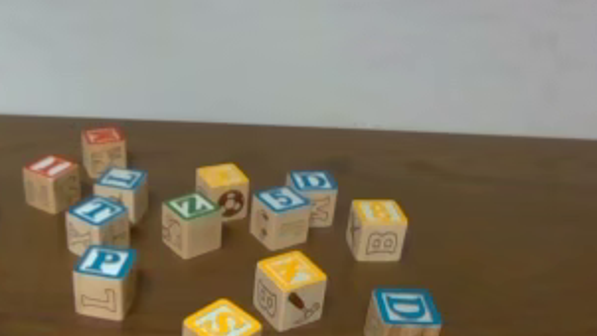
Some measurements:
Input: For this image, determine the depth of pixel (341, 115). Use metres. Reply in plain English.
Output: It's roughly 0.615 m from the lens.
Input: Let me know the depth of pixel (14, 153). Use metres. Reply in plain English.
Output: Its depth is about 0.520 m.
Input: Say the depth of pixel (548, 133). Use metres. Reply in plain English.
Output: It's roughly 0.641 m from the lens.
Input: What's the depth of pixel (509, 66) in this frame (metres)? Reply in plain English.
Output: It's about 0.608 m away.
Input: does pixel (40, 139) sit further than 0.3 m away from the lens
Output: yes
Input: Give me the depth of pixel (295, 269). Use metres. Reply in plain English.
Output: Looks like 0.358 m.
